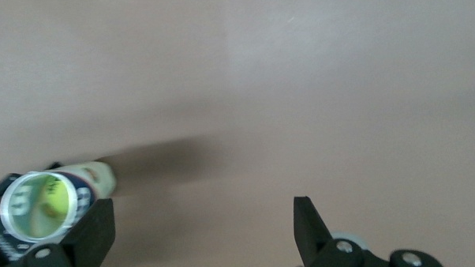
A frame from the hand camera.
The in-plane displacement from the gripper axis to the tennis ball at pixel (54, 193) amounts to 8.2 inches to the left and 3.9 inches down.
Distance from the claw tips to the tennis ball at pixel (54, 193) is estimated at 12.7 inches.
